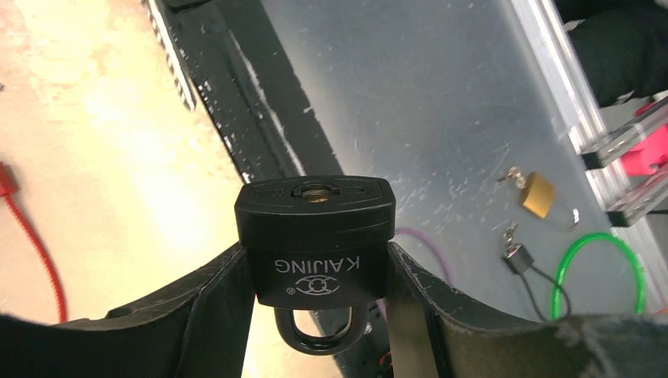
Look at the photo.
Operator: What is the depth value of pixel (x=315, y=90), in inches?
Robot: ~16.5 in
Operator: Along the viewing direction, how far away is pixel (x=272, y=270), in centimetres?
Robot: ~12.5 cm
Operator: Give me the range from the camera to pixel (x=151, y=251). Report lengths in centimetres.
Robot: ~35.1 cm
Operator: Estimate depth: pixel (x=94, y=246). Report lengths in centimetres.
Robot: ~33.5 cm
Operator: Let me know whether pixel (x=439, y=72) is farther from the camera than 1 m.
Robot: no
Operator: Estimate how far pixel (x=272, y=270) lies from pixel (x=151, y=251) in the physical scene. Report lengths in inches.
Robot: ~11.3 in
